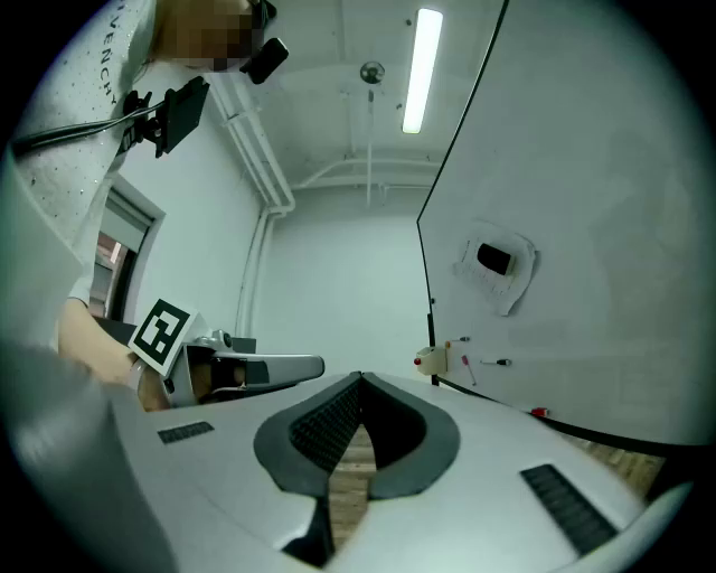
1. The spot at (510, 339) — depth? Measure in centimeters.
Depth: 33.2 cm.
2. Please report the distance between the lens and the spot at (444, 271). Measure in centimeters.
The spot at (444, 271) sits about 69.8 cm away.
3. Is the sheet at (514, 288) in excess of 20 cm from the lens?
yep
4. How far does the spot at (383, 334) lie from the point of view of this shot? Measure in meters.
Estimated at 1.967 m.
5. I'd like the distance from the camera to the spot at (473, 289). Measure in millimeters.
Its depth is about 496 mm.
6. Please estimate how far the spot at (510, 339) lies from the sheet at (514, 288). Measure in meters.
Roughly 0.129 m.
